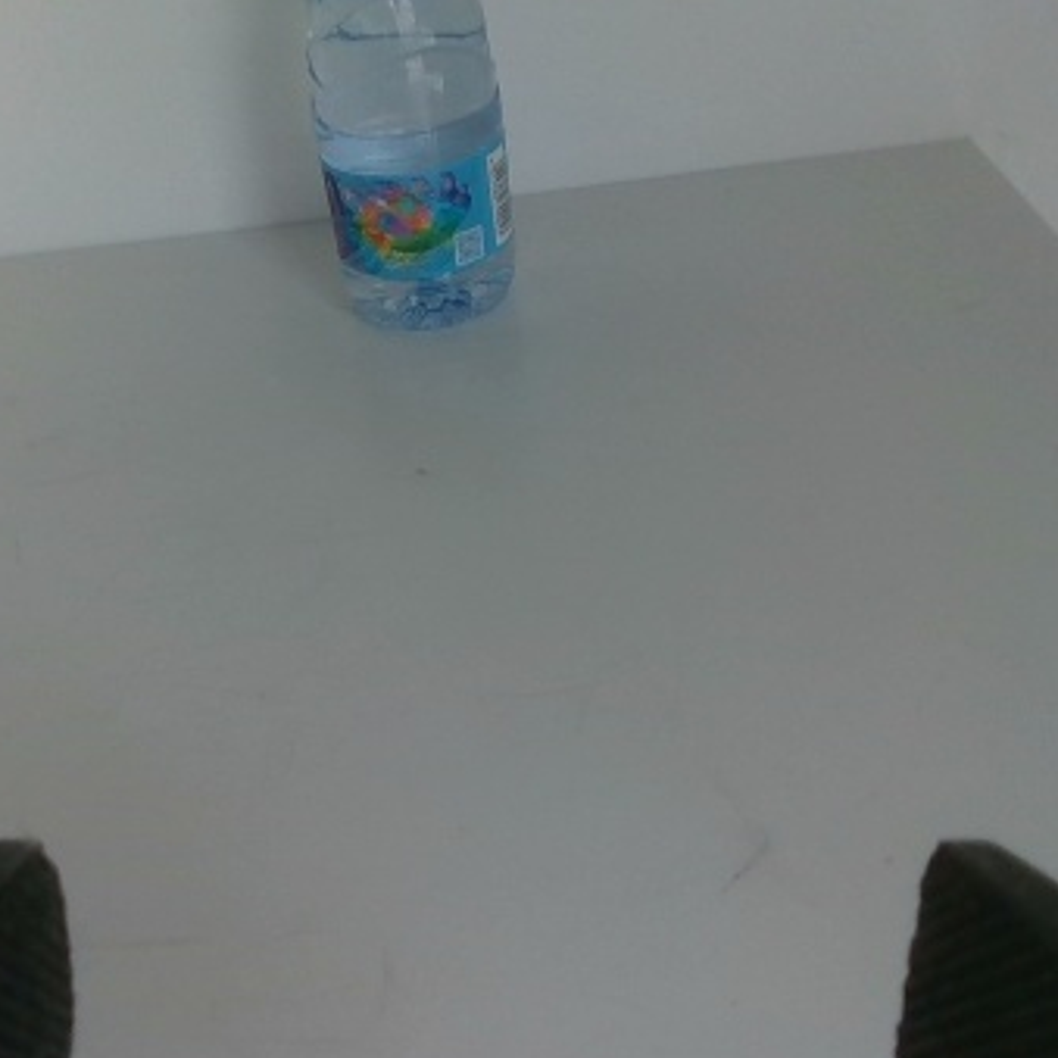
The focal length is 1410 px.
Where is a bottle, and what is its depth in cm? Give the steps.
Pixel: (404, 76)
Endpoints: (326, 168), (503, 147)
Span in the image = sqrt((503 - 326)^2 + (168 - 147)^2) = 178 px
Physical span ≈ 6.2 cm
Depth = focal length * physical span / span in the image = 1410 * 6.2 / 178 = 49.1 cm
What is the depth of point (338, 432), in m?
0.465
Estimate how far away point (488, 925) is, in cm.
29.4
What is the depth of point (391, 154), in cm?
48.0
